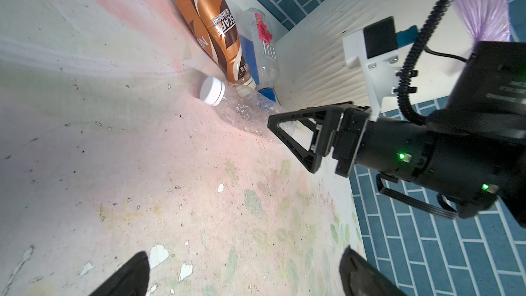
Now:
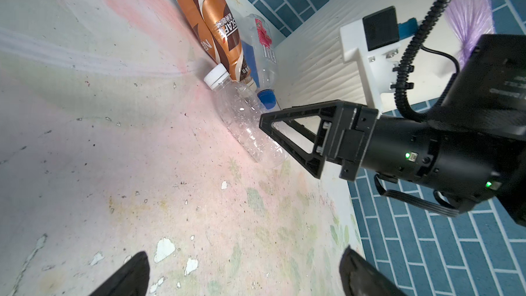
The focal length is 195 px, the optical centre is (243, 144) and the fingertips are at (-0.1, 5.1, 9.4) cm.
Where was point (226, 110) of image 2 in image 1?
[223, 110]
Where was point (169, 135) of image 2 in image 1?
[163, 138]
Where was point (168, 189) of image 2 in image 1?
[161, 194]
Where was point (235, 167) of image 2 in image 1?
[232, 168]
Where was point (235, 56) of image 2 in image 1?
[233, 54]
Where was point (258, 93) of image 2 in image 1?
[257, 92]
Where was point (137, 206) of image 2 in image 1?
[129, 213]
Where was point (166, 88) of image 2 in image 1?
[160, 89]
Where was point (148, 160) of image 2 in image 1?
[141, 165]
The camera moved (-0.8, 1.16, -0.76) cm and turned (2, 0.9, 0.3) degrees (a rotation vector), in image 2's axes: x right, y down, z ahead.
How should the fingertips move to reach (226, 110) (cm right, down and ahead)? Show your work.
In image 1: (223, 110)
Lens distortion: small
Without the rotation = (223, 110) rotated by (-2, -0.9, -0.3) degrees = (220, 117)
Parallax in y = 117 - 110 = 7 px, too small to triangulate
Depth by eye ≈ 29.4 cm
Right of the camera ≈ -2.7 cm
Down from the camera ≈ -4.8 cm
Offset = (right, down, depth) - fingertips = (-2.7, -4.8, 29.4) - (-0.1, 5.1, 9.4) = (-2.6, -9.9, 20.0) cm
Between the fingers? no
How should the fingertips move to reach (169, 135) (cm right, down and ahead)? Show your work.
In image 1: (163, 138)
Lens distortion: small
Without the rotation = (163, 138) rotated by (-2, -0.9, -0.3) degrees = (159, 145)
Parallax in x = 159 - 169 = -10 px
Pixels from centre = 159 - 243 = -84 px
Depth = (focal length · move right - pixels from centre · move ahead) / parallax = (195 · (-0.8) - (-84) · (-0.76)) / (-10) = (-156 - 63.84) / (-10) = -219.84 / (-10) = 22.0 cm
Right of the camera = (x - centre x) · depth / focal length = (169 - 243) · 22.0 / 195 = -8.3 cm
Down from the camera = (y - centre y) · depth / focal length = (135 - 144) · 22.0 / 195 = -1.0 cm
Offset = (right, down, depth) - fingertips = (-8.3, -1.0, 22.0) - (-0.1, 5.1, 9.4) = (-8.2, -6.1, 12.6) cm
Between the fingers? no
